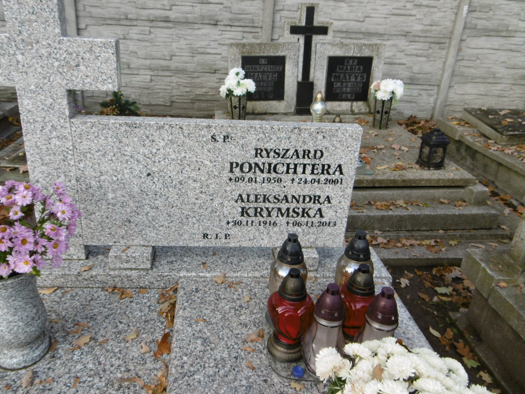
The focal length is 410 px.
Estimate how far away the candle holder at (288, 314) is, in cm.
113.7
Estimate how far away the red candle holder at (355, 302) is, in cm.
135.6
